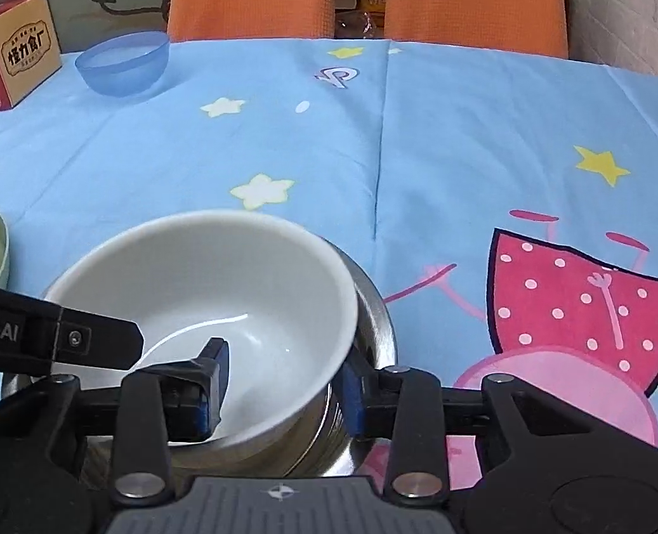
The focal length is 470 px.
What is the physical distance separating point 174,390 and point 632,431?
186mm

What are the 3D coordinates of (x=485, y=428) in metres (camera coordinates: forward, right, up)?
(0.086, 0.031, -0.032)

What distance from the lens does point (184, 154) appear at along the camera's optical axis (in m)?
0.324

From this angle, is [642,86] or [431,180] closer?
[431,180]

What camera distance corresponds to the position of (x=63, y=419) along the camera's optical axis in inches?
2.74

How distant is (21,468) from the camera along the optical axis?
2.06 inches

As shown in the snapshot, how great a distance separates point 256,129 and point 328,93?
7.8 centimetres

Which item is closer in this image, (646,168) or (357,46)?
(646,168)

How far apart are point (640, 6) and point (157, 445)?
972 millimetres

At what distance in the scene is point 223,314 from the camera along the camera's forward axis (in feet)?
0.572

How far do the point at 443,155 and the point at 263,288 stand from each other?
0.196m

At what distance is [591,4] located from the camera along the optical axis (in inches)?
34.00

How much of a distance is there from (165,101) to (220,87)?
0.170ft

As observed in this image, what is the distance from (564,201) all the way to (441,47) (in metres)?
0.273

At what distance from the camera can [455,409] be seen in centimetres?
9.0

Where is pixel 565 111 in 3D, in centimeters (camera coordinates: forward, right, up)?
(36.1, 20.8, 13.0)

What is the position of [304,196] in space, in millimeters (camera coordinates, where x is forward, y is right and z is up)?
(283, -15, 43)

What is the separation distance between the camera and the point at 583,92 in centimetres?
39.0

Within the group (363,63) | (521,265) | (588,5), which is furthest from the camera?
(588,5)

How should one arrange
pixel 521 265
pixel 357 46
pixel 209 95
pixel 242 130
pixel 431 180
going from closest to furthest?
pixel 521 265, pixel 431 180, pixel 242 130, pixel 209 95, pixel 357 46

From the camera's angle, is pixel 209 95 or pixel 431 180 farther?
pixel 209 95

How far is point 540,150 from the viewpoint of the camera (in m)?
0.317

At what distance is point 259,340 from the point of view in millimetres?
164
